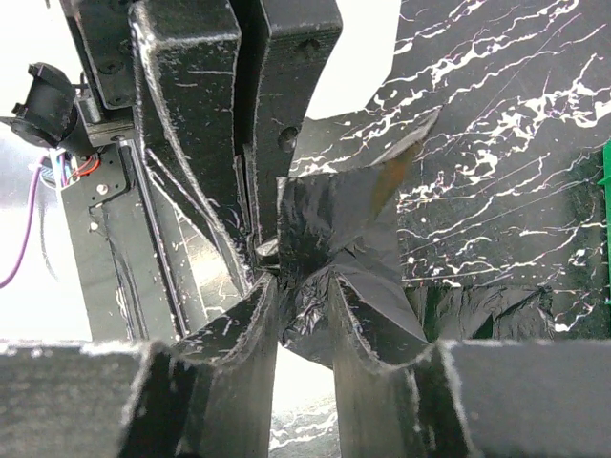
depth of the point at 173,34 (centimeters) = 8
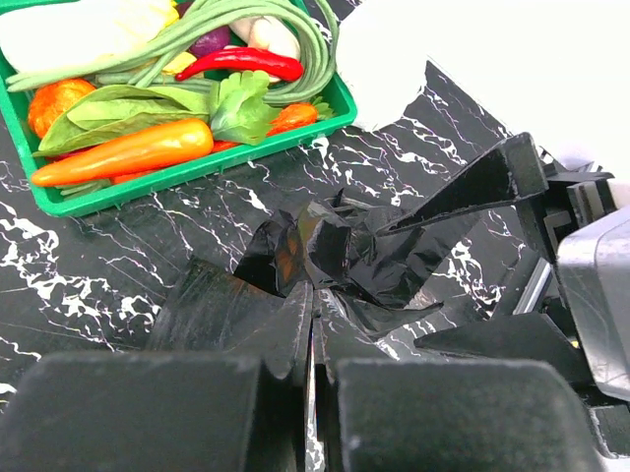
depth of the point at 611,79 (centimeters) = 57
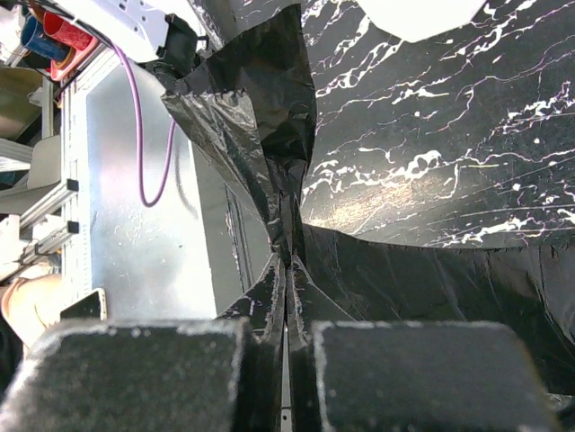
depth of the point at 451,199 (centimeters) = 38
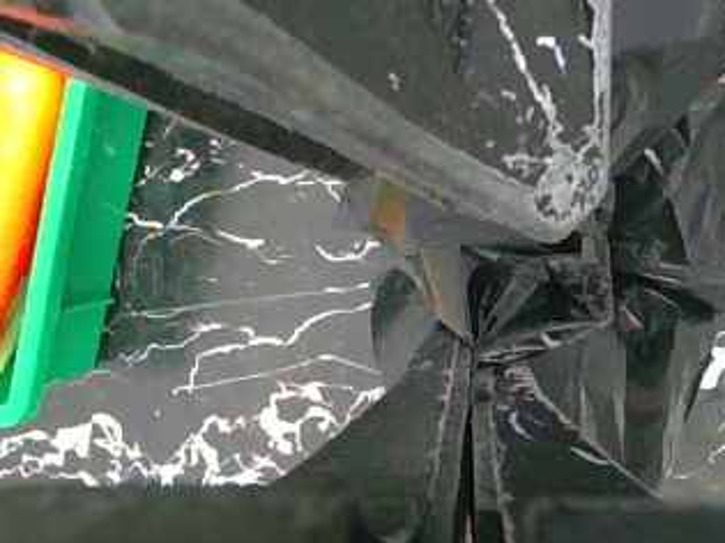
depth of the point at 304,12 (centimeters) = 7
